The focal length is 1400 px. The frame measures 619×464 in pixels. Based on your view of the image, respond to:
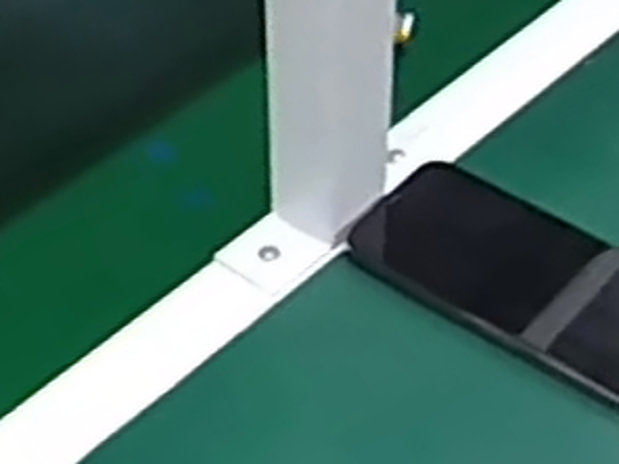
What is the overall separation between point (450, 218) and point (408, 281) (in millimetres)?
42

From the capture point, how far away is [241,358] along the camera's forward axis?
22.55 inches

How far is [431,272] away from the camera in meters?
0.653

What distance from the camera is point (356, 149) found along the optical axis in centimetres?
61.9

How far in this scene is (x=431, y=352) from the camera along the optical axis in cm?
59.2

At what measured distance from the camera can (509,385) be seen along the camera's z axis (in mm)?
583

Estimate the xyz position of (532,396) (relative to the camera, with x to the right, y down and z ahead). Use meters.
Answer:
(0.090, 0.067, 0.579)

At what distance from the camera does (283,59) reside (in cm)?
59.1

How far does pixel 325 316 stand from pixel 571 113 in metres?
0.196

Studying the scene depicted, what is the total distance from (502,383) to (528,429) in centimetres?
2.5

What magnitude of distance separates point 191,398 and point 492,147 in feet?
0.749

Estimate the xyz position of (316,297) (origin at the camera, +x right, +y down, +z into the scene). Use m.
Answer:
(0.003, 0.029, 0.614)

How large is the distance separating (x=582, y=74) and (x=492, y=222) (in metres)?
0.121

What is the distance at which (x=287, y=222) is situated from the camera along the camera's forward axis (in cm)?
64.5

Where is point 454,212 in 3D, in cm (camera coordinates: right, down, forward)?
(6.7, -0.9, 65.7)

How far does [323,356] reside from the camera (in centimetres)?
57.9

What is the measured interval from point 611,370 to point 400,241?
12.0cm

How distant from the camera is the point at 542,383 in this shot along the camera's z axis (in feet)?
1.919
